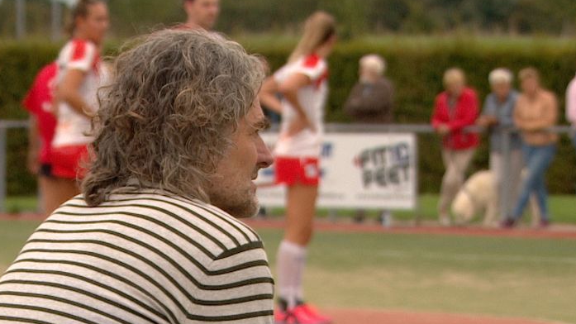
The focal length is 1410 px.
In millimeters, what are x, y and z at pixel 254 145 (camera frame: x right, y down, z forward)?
(-67, -33, 2869)

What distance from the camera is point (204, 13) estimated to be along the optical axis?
8.50 metres

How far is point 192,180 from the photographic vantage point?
8.93ft

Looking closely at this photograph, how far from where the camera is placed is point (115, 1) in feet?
142

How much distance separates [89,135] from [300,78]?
5.61m

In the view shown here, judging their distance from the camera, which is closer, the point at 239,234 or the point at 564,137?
the point at 239,234

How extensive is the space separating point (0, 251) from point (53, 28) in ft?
53.0

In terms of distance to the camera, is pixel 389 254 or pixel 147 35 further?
pixel 389 254

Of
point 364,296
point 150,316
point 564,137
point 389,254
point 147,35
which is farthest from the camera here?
point 564,137

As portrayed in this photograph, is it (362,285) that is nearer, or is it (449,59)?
(362,285)

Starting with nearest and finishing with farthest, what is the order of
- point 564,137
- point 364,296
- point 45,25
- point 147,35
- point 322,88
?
point 147,35 → point 322,88 → point 364,296 → point 564,137 → point 45,25

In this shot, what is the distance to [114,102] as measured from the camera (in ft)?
9.07

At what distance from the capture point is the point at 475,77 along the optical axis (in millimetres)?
25296

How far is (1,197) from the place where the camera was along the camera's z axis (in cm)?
1996

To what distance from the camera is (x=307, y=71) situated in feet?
28.2

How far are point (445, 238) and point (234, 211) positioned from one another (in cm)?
1347

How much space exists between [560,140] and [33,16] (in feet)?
37.7

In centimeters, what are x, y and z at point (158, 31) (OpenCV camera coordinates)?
(-27, -27, 290)

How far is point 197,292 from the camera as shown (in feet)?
8.07

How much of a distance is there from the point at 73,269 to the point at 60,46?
2368 centimetres

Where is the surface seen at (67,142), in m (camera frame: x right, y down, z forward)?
(-1.32, -0.12, 8.41)

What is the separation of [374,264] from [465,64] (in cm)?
1267

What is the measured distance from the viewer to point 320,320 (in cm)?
876
